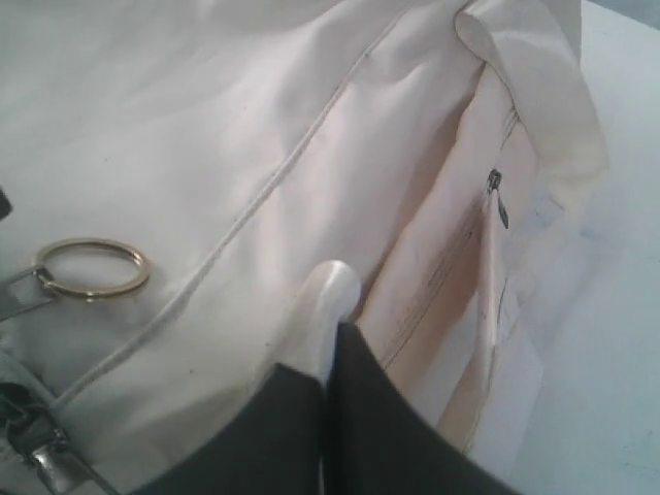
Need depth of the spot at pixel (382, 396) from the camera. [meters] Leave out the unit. 0.085
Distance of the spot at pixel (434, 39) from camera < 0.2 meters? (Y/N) N
